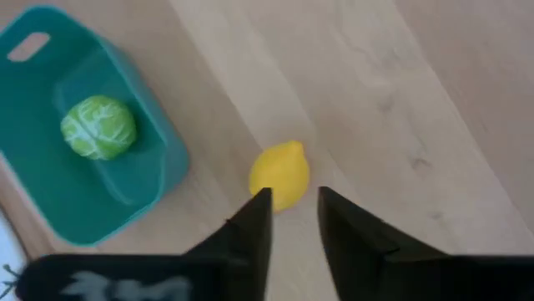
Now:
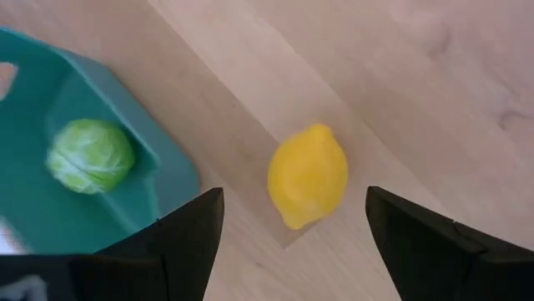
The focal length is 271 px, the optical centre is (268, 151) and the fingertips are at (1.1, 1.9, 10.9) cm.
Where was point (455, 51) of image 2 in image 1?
[394, 111]
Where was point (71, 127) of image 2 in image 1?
[92, 100]
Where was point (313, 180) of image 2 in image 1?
[284, 181]
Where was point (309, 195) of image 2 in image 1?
[279, 193]
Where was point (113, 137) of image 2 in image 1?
[126, 116]
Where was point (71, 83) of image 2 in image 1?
[92, 60]
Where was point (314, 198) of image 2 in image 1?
[283, 196]
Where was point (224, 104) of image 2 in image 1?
[222, 107]
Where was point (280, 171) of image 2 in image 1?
[261, 170]
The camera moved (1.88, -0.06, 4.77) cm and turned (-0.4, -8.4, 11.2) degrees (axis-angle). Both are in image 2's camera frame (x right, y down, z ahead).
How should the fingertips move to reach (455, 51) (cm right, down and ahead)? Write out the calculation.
Match in image 1: (394, 111)
Lens distortion: small
Corrected for the turn = (394, 111) rotated by (0.4, 8.4, -11.2) degrees = (435, 76)
Parallax in y = 76 - 51 = 25 px
Pixels from centre = 76 - 151 = -75 px
Depth = (focal length × move down - pixels from centre × move ahead) / parallax = (271 × (-0.06) - (-75) × 4.77) / 25 = (-16.26 - (-357.75)) / 25 = 341.49 / 25 = 13.7 cm
Right of the camera ≈ 9.6 cm
Down from the camera ≈ -5.1 cm
Offset = (right, down, depth) - fingertips = (9.6, -5.1, 13.7) - (1.1, 1.9, 10.9) = (8.5, -7.0, 2.8) cm
Between the fingers? no
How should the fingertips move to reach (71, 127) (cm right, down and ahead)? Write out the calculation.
Match in image 1: (92, 100)
Lens distortion: small
Corrected for the turn = (92, 100) rotated by (0.4, 8.4, -11.2) degrees = (138, 131)
Parallax in x = 138 - 71 = 67 px
Pixels from centre = 138 - 268 = -130 px
Depth = (focal length × move right - pixels from centre × move ahead) / parallax = (271 × 1.88 - (-130) × 4.77) / 67 = (509.48 - (-620.1)) / 67 = 1129.58 / 67 = 16.9 cm
Right of the camera ≈ -12.5 cm
Down from the camera ≈ -1.5 cm
Offset = (right, down, depth) - fingertips = (-12.5, -1.5, 16.9) - (1.1, 1.9, 10.9) = (-13.6, -3.4, 6.0) cm
Between the fingers? no
